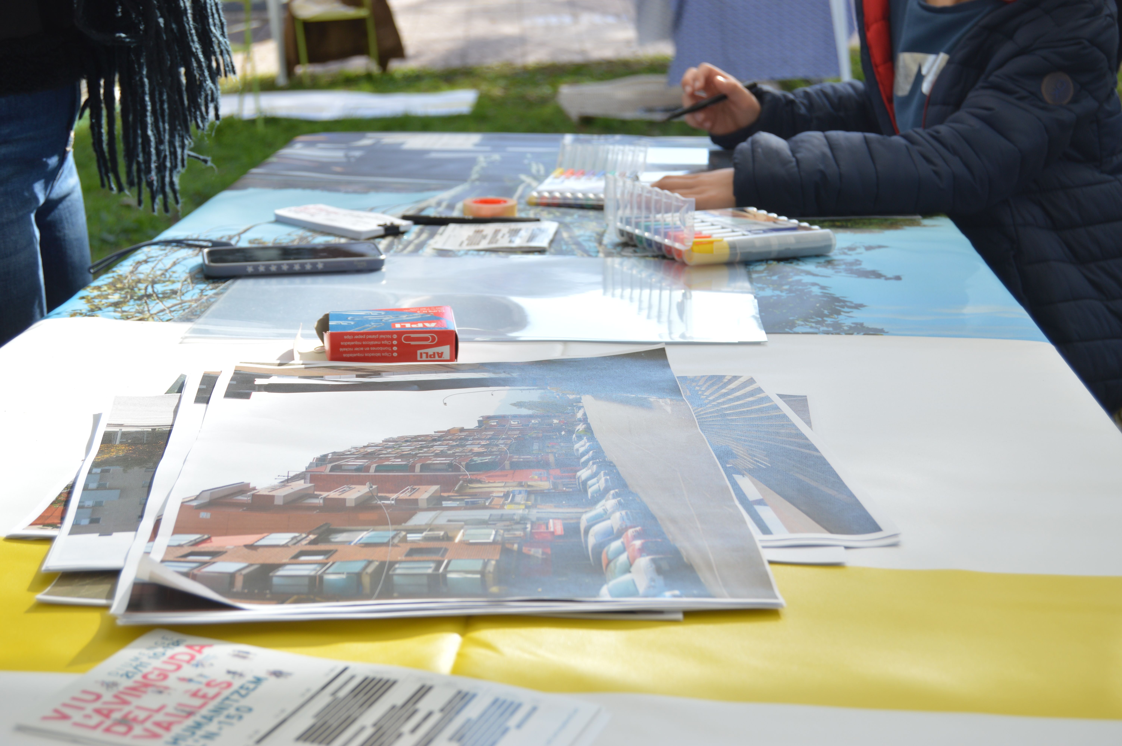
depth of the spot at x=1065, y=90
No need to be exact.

1282 mm

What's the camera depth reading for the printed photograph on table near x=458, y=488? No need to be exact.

800 mm

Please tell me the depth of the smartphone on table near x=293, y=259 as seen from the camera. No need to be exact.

1155 mm

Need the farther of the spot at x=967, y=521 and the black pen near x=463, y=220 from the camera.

The black pen near x=463, y=220

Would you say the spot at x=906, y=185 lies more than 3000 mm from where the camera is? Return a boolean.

False

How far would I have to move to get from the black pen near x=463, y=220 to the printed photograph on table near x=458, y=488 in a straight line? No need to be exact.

560 mm

